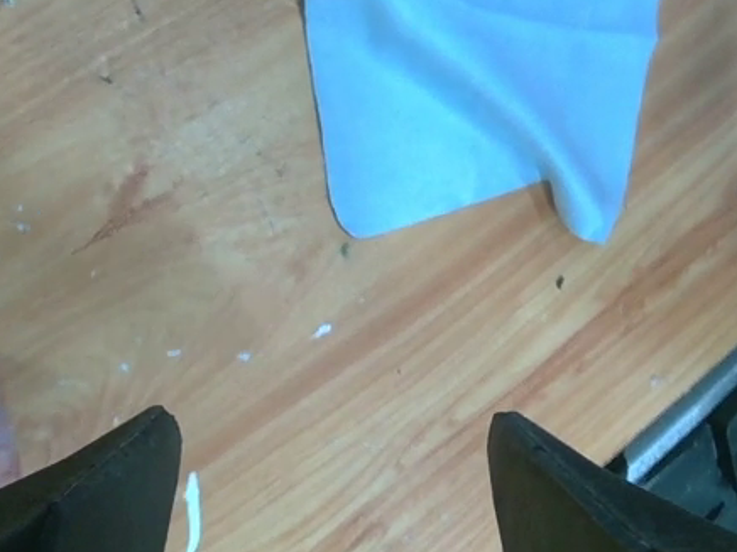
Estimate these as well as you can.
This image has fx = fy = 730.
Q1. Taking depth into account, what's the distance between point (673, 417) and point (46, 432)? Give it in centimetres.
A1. 26.7 cm.

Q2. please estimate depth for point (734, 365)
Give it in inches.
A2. 13.5 in.

